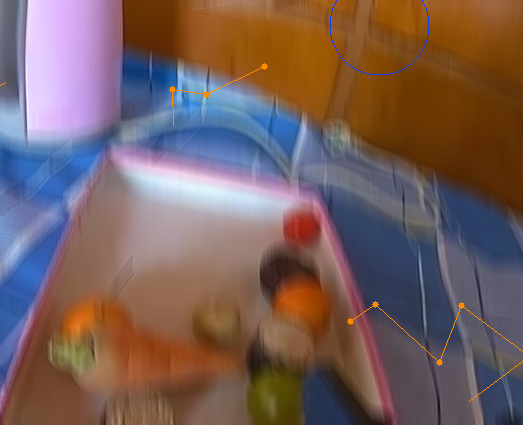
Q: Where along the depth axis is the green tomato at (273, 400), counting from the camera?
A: 20.3 cm.
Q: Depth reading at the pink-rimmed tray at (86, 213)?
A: 29.6 cm.
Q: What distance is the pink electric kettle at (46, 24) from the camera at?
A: 32.7 cm.
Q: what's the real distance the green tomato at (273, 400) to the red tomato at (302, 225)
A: 17.6 cm.
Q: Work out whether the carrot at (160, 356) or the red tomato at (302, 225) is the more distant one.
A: The red tomato.
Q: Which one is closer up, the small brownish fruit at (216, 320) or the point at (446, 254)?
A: The small brownish fruit at (216, 320).
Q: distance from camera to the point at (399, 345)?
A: 30.6 cm.
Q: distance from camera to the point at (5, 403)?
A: 15.0 cm.
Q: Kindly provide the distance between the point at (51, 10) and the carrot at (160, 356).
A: 30.2 cm.
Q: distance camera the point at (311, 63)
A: 55.5 cm.
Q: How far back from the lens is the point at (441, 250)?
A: 43.8 cm.
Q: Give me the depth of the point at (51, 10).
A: 32.4 cm.
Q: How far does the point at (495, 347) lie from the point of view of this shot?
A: 34.2 cm.
